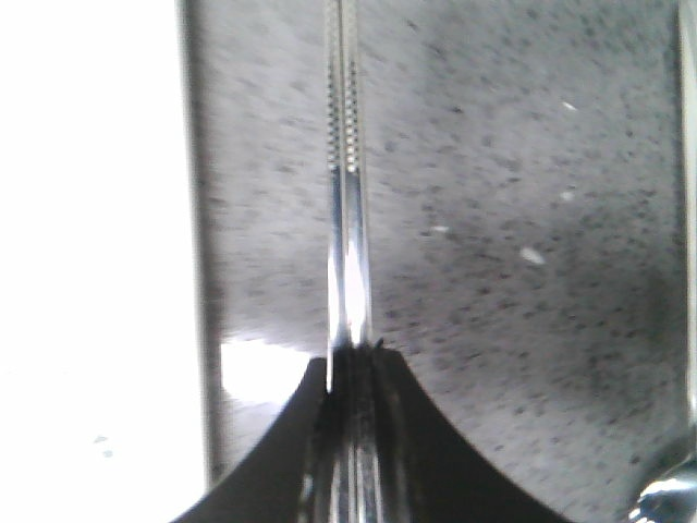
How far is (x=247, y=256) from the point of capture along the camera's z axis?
18.5cm

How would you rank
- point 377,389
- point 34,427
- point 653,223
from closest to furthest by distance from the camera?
point 377,389
point 653,223
point 34,427

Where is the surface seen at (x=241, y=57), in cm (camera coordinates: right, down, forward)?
(-3.5, -6.4, 18.1)

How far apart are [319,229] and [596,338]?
3.82 inches

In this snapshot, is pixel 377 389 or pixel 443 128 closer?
pixel 377 389

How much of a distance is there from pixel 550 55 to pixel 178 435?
17.8cm

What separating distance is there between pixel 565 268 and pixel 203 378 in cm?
12.8

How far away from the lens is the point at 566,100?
173 millimetres

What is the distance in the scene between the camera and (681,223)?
0.171 metres

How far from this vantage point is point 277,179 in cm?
18.3

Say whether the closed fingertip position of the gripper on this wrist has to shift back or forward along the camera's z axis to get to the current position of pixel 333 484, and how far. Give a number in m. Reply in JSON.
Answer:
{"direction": "back", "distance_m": 0.037}

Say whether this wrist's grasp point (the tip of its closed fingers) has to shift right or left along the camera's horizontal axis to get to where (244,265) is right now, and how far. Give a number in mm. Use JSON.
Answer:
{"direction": "left", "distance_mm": 38}

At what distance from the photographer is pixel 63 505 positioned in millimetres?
195

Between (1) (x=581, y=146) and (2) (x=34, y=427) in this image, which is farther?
(2) (x=34, y=427)

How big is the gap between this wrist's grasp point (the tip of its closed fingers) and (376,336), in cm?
6.6

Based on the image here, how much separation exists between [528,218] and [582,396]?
2.38 inches

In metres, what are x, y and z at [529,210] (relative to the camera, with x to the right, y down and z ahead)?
(0.060, -0.012, 0.175)

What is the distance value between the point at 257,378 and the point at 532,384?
9.3 cm

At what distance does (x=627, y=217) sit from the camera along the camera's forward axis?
0.567 ft

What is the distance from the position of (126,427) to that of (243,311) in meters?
0.059

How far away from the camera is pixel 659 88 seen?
17.0cm

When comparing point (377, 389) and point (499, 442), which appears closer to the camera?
point (377, 389)

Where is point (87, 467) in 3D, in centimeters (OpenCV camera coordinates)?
(-9.2, 7.8, 19.3)

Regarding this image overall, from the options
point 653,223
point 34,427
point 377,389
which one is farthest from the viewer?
point 34,427

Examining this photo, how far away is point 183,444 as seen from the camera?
0.604 ft

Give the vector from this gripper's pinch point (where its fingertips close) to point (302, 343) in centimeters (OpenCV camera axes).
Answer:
(-1.8, 0.1, 6.8)

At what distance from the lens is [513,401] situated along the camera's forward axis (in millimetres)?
179
